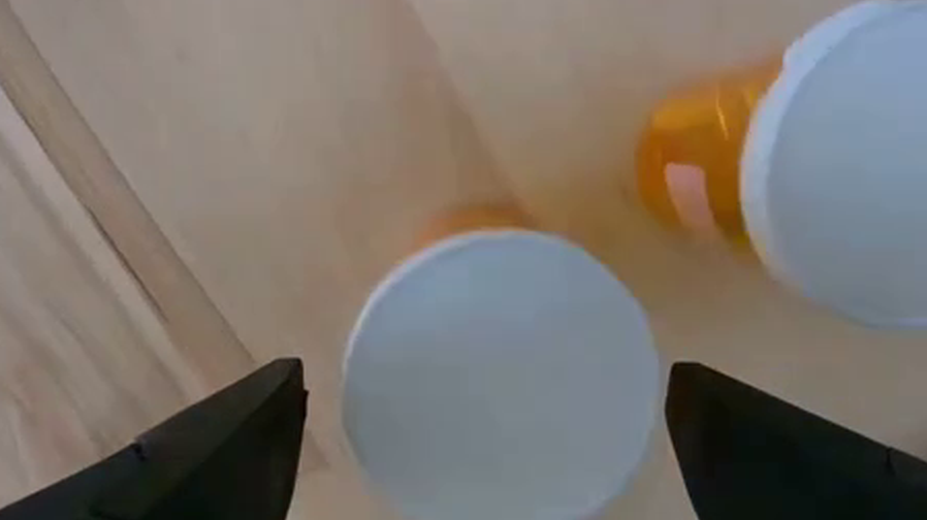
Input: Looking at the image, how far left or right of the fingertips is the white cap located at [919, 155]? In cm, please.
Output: right: 6.0
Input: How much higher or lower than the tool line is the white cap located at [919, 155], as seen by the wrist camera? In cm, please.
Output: up: 3.9
